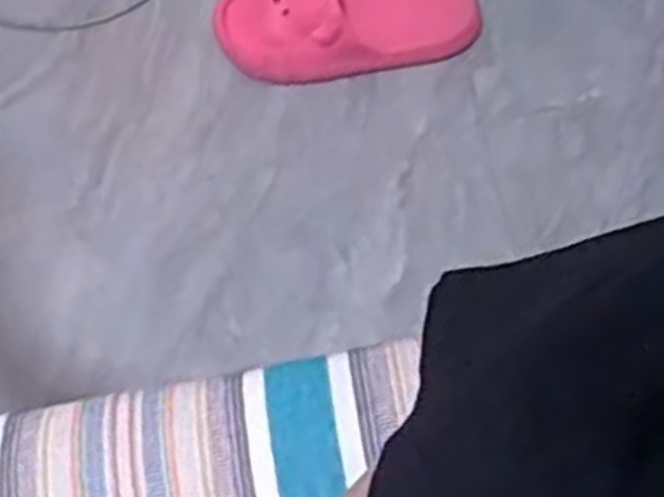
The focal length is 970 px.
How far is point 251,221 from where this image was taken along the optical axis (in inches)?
40.80

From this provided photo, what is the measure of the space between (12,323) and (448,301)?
68.0 cm

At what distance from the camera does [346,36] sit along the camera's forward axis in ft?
3.441

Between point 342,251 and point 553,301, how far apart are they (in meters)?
0.606

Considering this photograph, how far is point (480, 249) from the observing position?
1.003 meters

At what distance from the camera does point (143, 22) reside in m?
1.132

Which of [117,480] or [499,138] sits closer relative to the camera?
[117,480]

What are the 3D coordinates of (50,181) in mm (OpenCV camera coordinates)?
(-298, -70, 1055)

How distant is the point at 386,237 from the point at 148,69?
13.18 inches

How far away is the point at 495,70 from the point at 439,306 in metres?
0.697

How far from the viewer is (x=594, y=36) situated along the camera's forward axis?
1.074m

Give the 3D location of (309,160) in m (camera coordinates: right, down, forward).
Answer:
(-0.023, -0.093, 1.051)

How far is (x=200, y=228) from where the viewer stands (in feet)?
3.392

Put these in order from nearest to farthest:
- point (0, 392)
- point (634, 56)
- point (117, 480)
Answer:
point (117, 480) < point (0, 392) < point (634, 56)

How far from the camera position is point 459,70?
1075mm

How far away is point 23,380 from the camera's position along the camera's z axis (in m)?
0.972

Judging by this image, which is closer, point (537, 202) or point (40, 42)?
point (537, 202)

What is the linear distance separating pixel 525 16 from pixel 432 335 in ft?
2.502

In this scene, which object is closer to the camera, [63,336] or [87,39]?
[63,336]

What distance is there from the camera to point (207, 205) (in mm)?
1043

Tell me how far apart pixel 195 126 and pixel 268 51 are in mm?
113

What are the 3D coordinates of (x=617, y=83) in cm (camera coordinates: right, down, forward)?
(31.0, -17.9, 106.3)

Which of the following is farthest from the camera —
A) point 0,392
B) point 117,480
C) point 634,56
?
point 634,56
